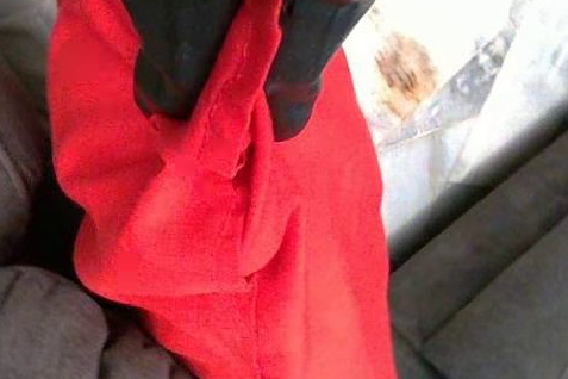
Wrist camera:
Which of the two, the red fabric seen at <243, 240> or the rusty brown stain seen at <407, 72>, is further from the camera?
Between the rusty brown stain seen at <407, 72> and the red fabric seen at <243, 240>, the one that lies farther from the camera is the rusty brown stain.
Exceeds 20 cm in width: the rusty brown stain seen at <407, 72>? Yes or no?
no
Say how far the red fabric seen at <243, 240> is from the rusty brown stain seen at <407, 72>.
The actual distance between the red fabric seen at <243, 240> and the rusty brown stain seen at <407, 72> is close to 81.6 cm.
